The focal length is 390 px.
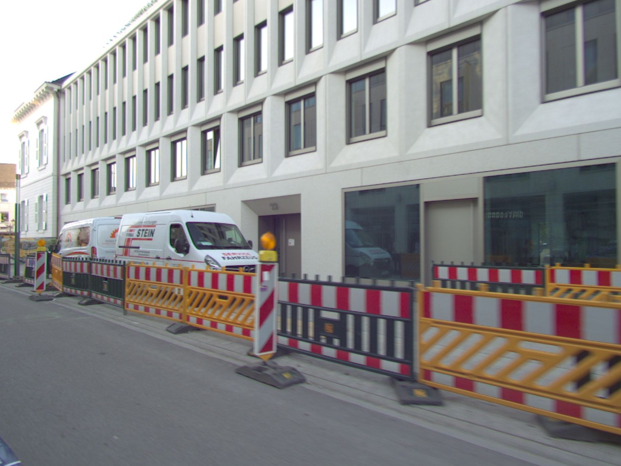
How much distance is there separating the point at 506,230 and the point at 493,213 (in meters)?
0.43

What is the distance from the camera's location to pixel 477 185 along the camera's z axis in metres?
9.25

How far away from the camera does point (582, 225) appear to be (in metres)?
7.92

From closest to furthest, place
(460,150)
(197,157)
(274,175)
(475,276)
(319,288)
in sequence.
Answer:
(475,276)
(460,150)
(319,288)
(274,175)
(197,157)

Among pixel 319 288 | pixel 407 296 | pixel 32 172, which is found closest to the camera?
pixel 407 296

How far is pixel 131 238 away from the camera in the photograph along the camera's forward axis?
38.0 ft

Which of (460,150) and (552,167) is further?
(460,150)

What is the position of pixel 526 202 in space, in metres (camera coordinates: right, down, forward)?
(4.57, -0.62, 8.57)

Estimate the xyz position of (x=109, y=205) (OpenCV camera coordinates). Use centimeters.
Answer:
(-1195, -158, 2296)

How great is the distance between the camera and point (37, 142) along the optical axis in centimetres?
3140

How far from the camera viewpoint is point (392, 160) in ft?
35.0

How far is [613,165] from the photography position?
7.53 meters

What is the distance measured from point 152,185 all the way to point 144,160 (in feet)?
4.83

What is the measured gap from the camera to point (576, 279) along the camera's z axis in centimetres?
716

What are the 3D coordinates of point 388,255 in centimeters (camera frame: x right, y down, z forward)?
(288, 83, 1487)

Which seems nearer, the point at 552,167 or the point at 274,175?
the point at 552,167

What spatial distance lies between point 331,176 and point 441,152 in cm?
340

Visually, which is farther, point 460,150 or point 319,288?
point 319,288

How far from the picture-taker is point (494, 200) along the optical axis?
8.94 metres

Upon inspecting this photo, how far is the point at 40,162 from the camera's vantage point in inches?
1236

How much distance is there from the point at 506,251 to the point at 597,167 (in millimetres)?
2208

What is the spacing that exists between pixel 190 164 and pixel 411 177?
1063 cm

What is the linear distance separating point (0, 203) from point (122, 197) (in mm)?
69684
